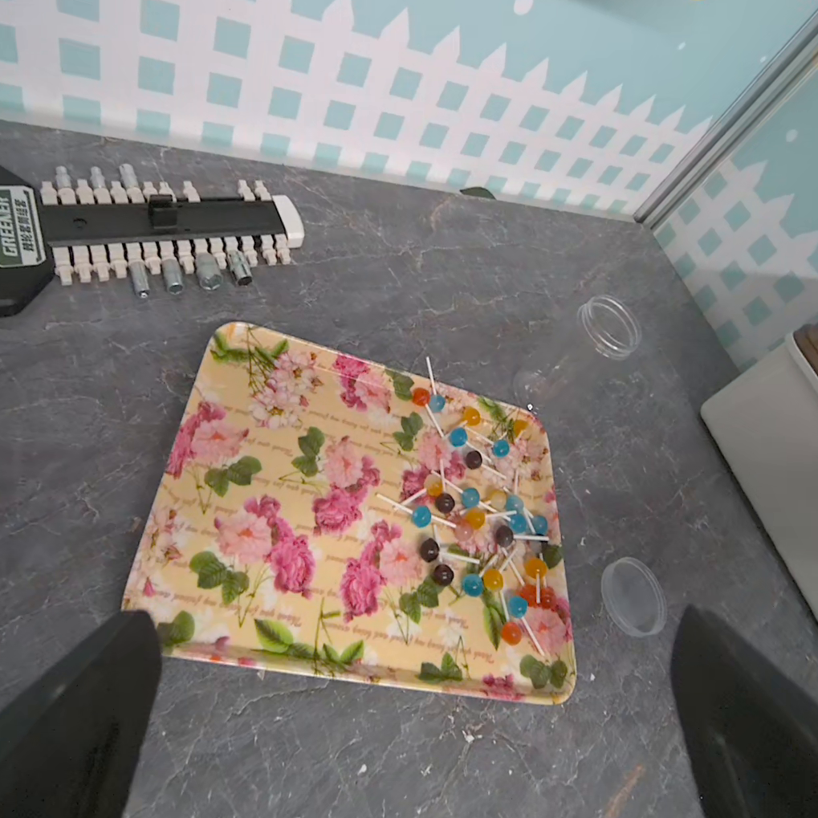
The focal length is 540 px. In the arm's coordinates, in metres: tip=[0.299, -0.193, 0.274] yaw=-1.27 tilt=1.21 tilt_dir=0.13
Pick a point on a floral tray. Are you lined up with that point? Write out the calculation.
Floral tray: pixel (280, 575)
Where the gripper would land if lowered straight down: (198, 759)
Offset right in the image ≈ 0.028 m
Offset up in the image ≈ 0.089 m
Image right, in the arm's axes = (cos(yaw), sin(yaw)) = (cos(-1.27), sin(-1.27)) = (0.296, -0.955)
Image up, in the arm's axes = (-sin(yaw), cos(yaw)) = (0.955, 0.296)
Move = offset right × image right + offset up × image up = 0.028 × (0.296, -0.955) + 0.089 × (0.955, 0.296) = (0.093, 0.000) m
Target = tip + move = (0.299, -0.193) + (0.093, 0.000) = (0.392, -0.193) m
Length of the move = √(0.093² + 0.000²) = 0.093 m
Lined up (within 0.02 m)? 0.093 ≥ 0.02, so no
